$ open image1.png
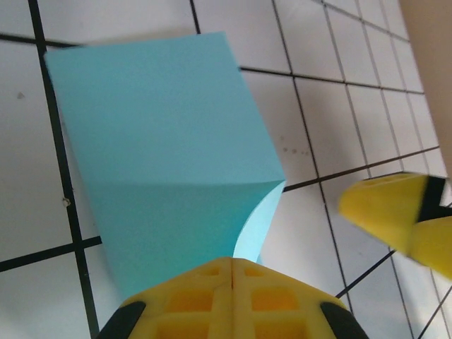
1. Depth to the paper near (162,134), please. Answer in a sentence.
The paper near (162,134) has a depth from the camera of 155 millimetres.
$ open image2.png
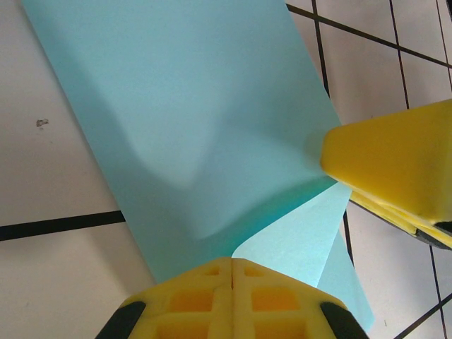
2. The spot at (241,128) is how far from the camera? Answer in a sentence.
Measured from the camera, the spot at (241,128) is 125 millimetres away.
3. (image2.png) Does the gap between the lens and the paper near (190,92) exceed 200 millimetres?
no
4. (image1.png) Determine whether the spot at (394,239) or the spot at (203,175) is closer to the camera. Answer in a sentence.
When the spot at (394,239) and the spot at (203,175) are compared by distance to the camera, the closer is the spot at (203,175).
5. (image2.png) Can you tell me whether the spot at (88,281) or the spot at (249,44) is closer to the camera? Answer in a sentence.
Of the spot at (88,281) and the spot at (249,44), the camera is closer to the spot at (88,281).
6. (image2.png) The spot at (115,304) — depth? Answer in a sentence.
From the lens, the spot at (115,304) is about 89 millimetres away.
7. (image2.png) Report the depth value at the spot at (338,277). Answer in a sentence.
The spot at (338,277) is at a depth of 149 millimetres.
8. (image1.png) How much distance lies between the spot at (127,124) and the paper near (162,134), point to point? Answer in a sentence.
As the crow flies, the spot at (127,124) to the paper near (162,134) is 19 millimetres.
